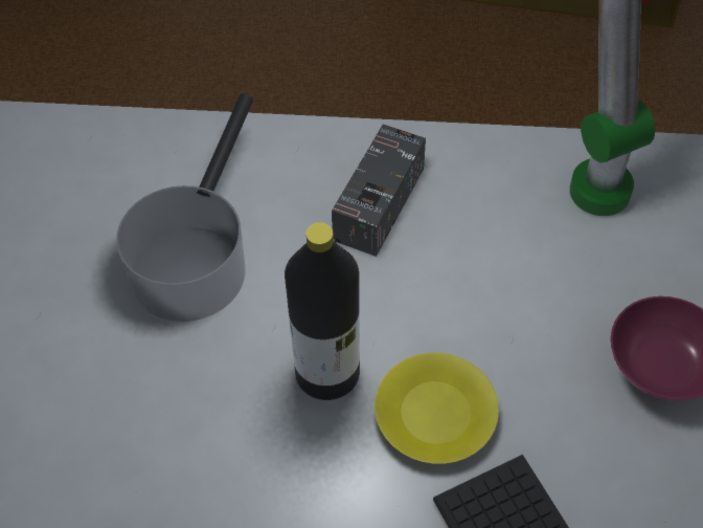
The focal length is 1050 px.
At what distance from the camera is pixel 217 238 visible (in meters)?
1.553

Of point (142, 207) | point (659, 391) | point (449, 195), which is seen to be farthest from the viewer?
point (449, 195)

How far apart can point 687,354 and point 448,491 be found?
1.295 ft

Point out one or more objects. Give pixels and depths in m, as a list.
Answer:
- bowl (671,348): 1.436 m
- pot (186,241): 1.550 m
- bottle (323,315): 1.230 m
- plate (436,408): 1.387 m

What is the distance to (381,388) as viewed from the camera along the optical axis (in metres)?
1.388

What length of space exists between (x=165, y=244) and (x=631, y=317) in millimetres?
674

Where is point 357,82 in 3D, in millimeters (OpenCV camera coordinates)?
(15, -482, 2788)

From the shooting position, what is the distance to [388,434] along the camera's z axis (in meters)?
1.350

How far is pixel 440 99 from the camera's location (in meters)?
2.750

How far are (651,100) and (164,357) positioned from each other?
1758 millimetres

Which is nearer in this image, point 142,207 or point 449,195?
point 142,207

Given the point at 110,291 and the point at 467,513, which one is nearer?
the point at 467,513

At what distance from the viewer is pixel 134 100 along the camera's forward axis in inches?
108.56

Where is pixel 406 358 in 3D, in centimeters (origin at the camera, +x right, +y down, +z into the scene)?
(7.4, 12.8, 141.2)

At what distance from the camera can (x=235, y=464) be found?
1.349 metres

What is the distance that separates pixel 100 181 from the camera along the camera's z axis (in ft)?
5.326

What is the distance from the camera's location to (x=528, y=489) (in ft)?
4.294

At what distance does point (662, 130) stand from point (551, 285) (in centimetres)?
133.6
